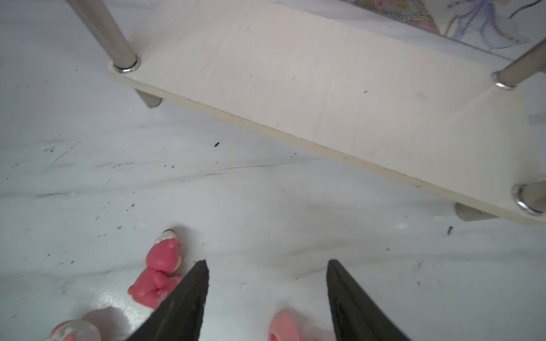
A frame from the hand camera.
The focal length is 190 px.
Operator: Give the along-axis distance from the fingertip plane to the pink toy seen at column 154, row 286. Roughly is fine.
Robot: 5 cm
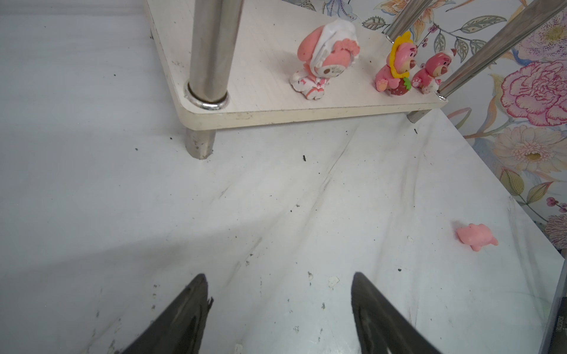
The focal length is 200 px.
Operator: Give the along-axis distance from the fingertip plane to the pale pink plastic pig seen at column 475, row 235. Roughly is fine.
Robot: 15 cm
